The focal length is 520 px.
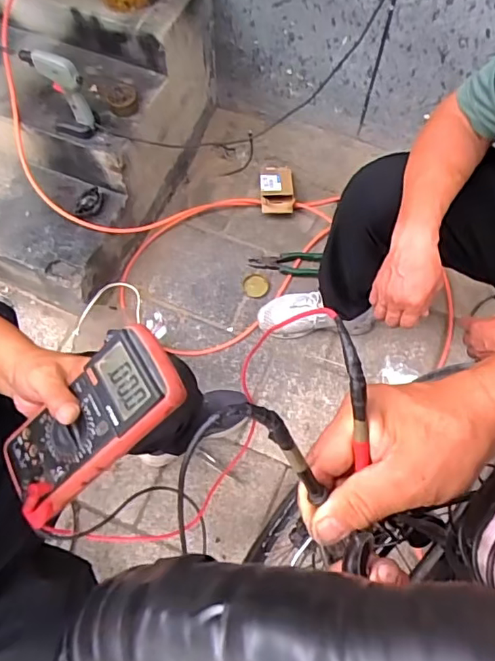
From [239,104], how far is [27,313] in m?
0.79

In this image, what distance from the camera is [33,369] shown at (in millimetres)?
469

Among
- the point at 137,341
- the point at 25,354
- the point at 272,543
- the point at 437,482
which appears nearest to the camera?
the point at 437,482

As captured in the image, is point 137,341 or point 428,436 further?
point 137,341

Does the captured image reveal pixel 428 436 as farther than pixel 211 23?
No

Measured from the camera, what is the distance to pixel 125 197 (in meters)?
1.18

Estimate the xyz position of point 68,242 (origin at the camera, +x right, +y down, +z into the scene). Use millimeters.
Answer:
(-393, -192, 1147)

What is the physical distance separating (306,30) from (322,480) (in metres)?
1.18

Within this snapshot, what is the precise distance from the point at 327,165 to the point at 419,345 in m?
0.56

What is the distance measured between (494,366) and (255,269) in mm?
1034

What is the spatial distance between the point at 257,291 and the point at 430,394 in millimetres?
997

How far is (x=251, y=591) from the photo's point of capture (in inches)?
4.58

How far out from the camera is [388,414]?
0.32 meters

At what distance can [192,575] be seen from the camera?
0.13 metres

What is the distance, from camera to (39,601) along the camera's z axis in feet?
2.00

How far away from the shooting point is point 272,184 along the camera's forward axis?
1.39m

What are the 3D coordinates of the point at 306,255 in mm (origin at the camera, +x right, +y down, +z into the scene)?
(148, -189, 1320)

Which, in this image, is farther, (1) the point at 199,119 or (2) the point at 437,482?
(1) the point at 199,119

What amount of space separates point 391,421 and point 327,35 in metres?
1.15

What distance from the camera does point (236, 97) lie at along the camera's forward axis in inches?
55.90

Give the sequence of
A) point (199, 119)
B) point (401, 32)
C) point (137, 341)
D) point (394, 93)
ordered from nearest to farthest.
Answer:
point (137, 341) → point (401, 32) → point (394, 93) → point (199, 119)

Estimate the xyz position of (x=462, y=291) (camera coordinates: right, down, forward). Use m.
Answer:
(0.537, -0.097, 1.306)

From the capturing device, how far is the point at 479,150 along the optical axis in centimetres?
78.7
